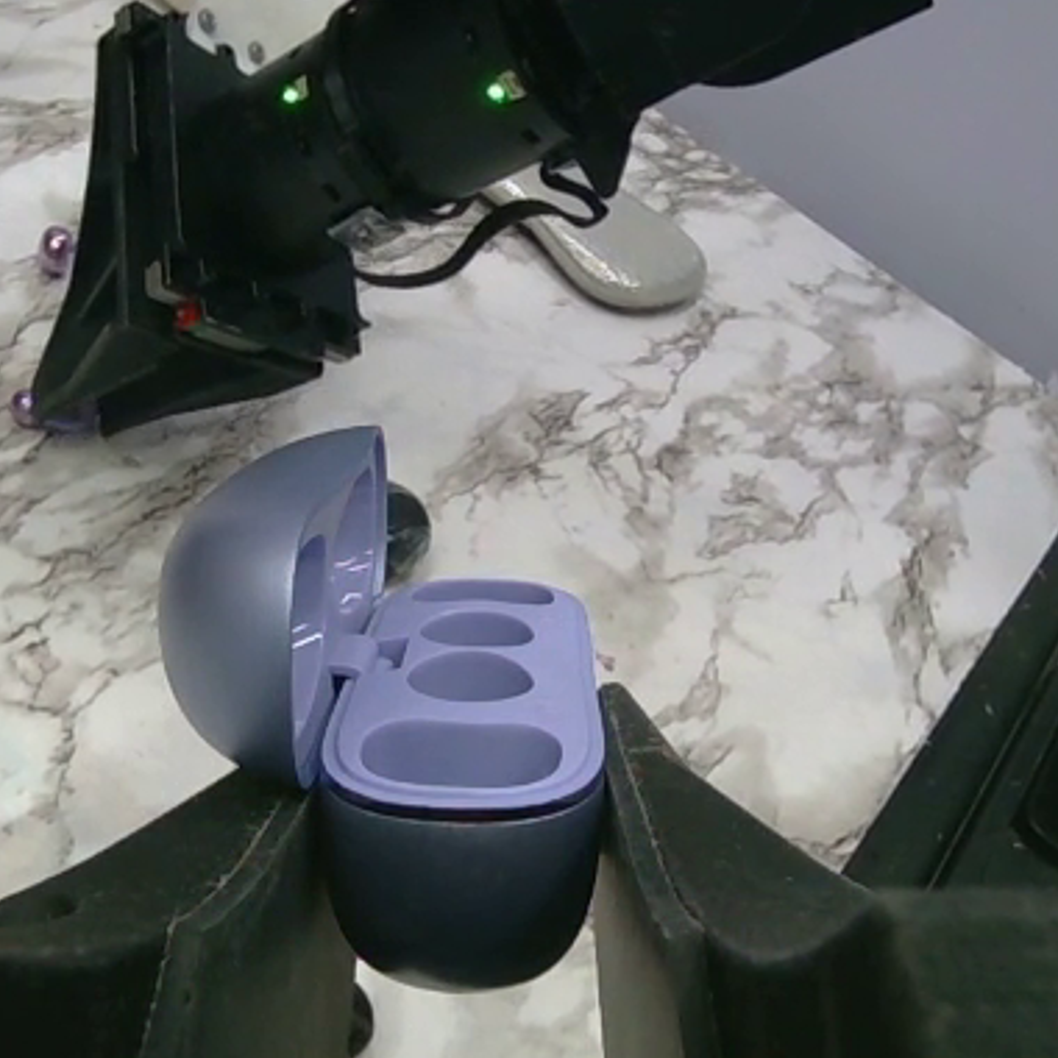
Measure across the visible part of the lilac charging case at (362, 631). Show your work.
Real size ≈ 5.5 cm
Edge pixels: (245, 468), (578, 931)
Apparent size = √((578 - 245)² + (931 - 468)²) = 570 px
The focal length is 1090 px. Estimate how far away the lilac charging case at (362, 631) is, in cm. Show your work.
Distance from the camera = focal length × real size / apparent size = 1090 × 5.5 / 570 = 10.5 cm
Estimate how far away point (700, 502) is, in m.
0.48
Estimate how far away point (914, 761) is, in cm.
42.1
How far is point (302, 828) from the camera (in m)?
0.09
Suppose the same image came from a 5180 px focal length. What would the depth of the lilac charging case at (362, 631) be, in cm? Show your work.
Distance from the camera = focal length × real size / apparent size = 5180 × 5.5 / 570 = 50.0 cm
